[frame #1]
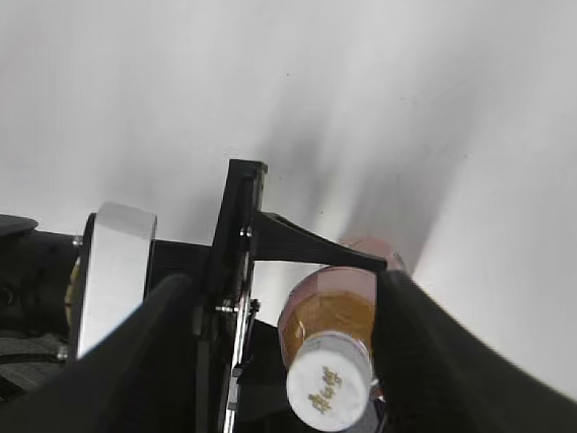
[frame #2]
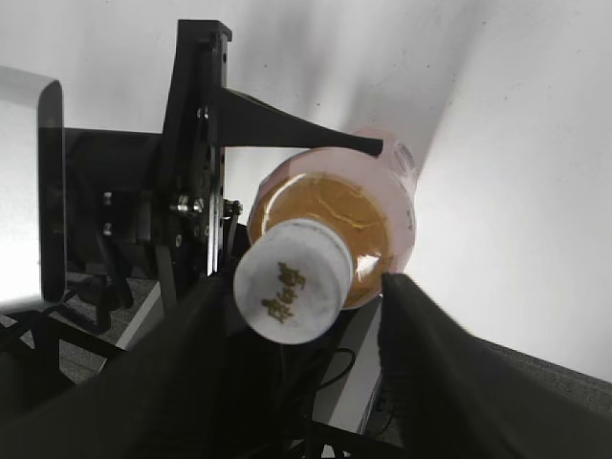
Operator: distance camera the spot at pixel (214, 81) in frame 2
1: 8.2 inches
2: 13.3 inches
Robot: 1
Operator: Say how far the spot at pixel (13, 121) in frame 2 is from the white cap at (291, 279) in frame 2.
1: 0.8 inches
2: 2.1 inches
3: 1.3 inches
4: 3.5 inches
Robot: 4
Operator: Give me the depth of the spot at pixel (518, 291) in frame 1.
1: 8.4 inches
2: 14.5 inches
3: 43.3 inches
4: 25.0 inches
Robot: 2
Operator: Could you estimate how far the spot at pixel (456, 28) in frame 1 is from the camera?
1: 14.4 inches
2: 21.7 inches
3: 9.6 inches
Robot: 1
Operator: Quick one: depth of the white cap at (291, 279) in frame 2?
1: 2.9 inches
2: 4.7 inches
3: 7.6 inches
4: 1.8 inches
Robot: 2
